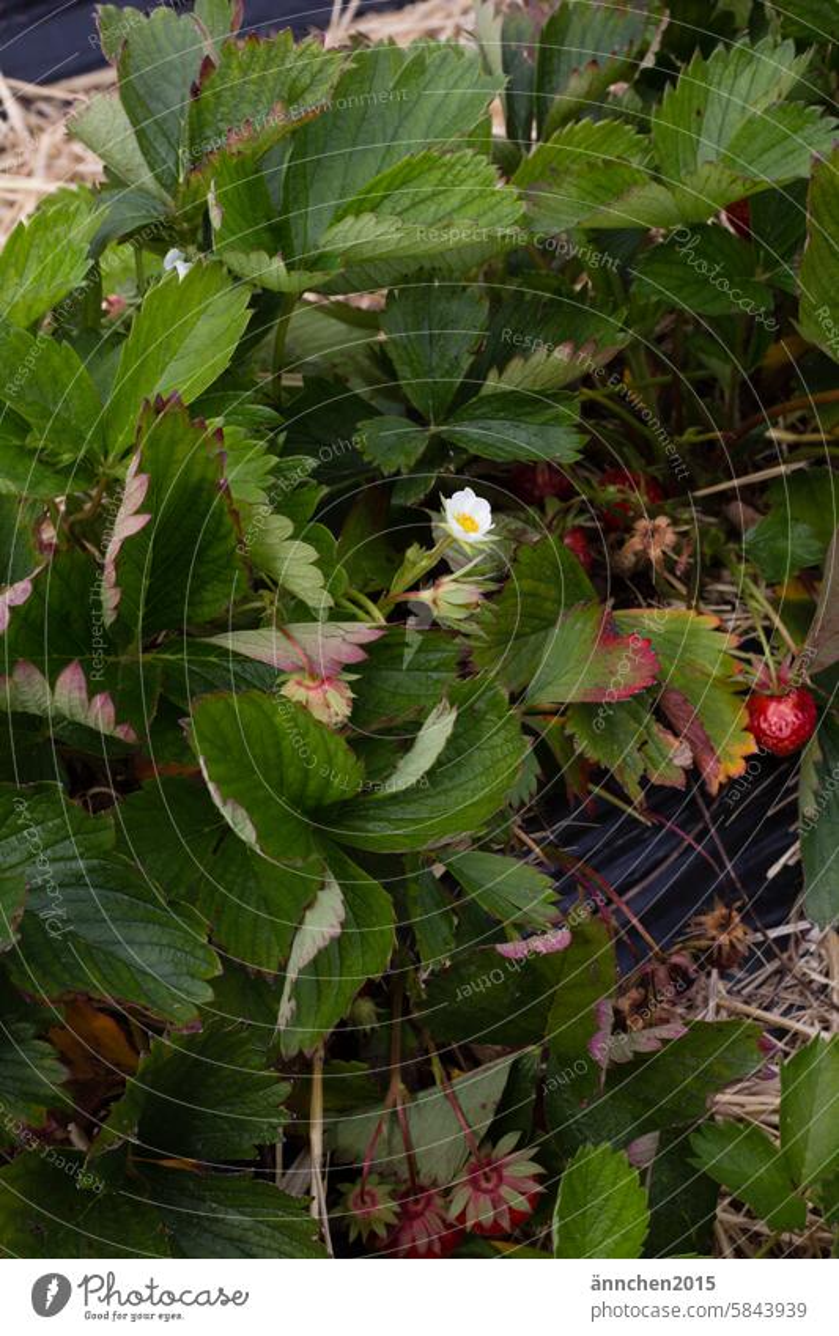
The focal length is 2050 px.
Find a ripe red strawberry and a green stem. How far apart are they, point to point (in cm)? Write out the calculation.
Ripe red strawberry: at (496, 1188), depth ≈ 62.8 cm
Green stem: at (280, 342), depth ≈ 66.2 cm
Difference in the image plane ≈ 27.3 cm
Depth difference = 66.2 - 62.8 = 3.4 cm
Straight-line distance = sqrt(difference in the image plane^2 + depth difference^2) = sqrt(27.3^2 + 3.4^2) = 27.5 cm
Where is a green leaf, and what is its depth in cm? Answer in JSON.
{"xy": [172, 531], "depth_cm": 57.7}
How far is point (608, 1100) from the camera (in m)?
0.640
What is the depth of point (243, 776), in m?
0.551
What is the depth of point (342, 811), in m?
0.585
